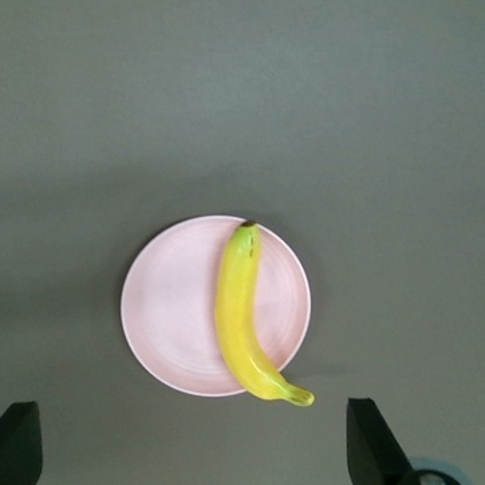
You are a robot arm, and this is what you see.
To be in line with the banana @ <247, 362>, the fingertips should slide 1.3 inches to the right.
The gripper's remaining advance to be level with the banana @ <247, 362> is 14.0 inches.
Lining my fingers up with the pink plate @ <169, 284> takes a sideways move of 1.9 inches to the left.
The along-axis distance from the fingertips to the pink plate @ <169, 284> works out to 15.1 inches.
